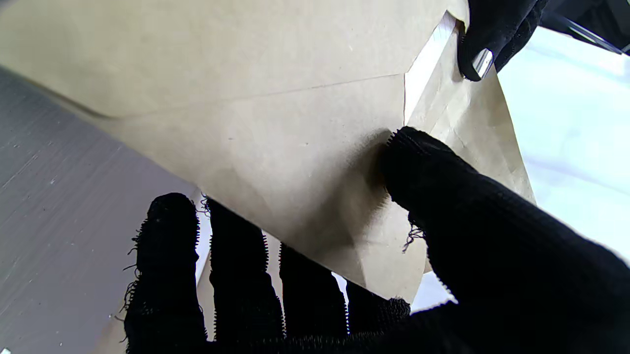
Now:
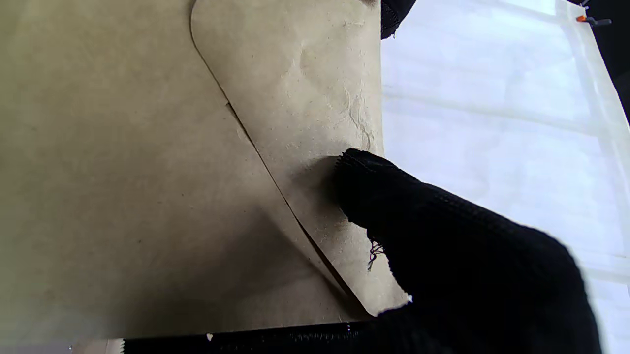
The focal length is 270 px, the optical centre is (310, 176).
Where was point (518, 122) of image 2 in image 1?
[571, 179]
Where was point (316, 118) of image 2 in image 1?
hidden
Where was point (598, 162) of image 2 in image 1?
out of view
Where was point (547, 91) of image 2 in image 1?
[606, 151]
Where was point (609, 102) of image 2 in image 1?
out of view
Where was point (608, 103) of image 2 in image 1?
out of view
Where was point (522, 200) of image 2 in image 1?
hidden
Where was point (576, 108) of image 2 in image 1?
out of view
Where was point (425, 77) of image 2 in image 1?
hidden
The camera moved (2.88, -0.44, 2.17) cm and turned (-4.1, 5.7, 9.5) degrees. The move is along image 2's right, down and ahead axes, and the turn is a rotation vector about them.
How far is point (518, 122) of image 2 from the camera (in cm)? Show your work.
Same point in image 1: (571, 179)
Lens distortion: small
Without the rotation = (571, 179) rotated by (4.1, -5.7, -9.5) degrees = (521, 123)
Disparity in x = 521 - 518 = 3 px, too small to triangulate
Depth ~ 66.1 cm
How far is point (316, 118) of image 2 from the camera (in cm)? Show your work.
Same point in image 1: hidden, so can't triangulate
Depth ~ 11.4 cm
